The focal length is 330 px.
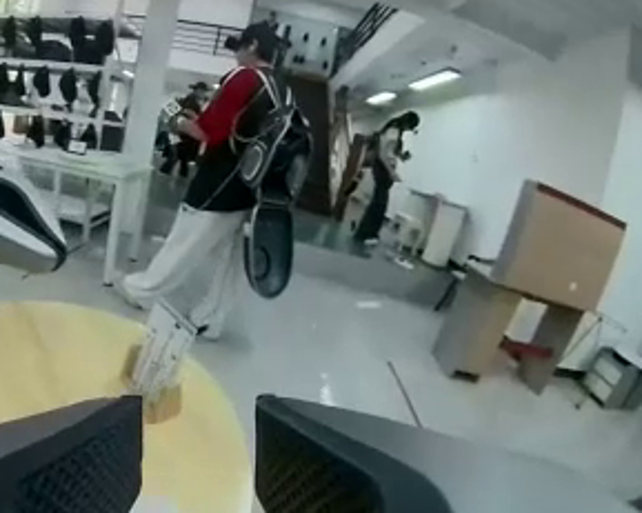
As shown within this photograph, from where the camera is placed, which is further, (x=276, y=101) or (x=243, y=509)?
(x=276, y=101)

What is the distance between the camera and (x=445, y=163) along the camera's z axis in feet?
15.218

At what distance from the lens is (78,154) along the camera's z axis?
187.7 cm

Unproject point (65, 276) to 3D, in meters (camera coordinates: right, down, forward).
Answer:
(-1.647, 0.161, 1.785)

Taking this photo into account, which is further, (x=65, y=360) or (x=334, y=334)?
(x=334, y=334)

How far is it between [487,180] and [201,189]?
11.093ft

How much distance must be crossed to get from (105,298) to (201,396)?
1.722m

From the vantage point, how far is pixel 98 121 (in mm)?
2076

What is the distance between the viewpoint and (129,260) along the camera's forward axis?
7.640ft

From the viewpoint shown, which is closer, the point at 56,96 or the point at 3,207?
the point at 3,207

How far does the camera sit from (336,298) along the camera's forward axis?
3088mm

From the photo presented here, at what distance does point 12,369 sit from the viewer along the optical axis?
34.4 cm

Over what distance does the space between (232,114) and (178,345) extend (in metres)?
1.334

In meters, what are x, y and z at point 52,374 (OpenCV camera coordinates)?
(-0.380, 0.187, 0.379)

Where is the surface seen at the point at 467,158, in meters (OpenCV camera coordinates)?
(1.865, -1.169, 4.217)

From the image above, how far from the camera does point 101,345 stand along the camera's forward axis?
48.1 centimetres

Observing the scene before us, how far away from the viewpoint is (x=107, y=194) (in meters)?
2.711

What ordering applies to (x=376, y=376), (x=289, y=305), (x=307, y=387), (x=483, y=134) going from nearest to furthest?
(x=307, y=387), (x=376, y=376), (x=289, y=305), (x=483, y=134)

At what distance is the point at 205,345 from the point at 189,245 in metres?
0.590

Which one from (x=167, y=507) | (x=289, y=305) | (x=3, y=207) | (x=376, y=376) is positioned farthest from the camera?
(x=289, y=305)

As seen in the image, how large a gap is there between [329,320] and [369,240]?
1796 mm

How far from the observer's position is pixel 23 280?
1543mm
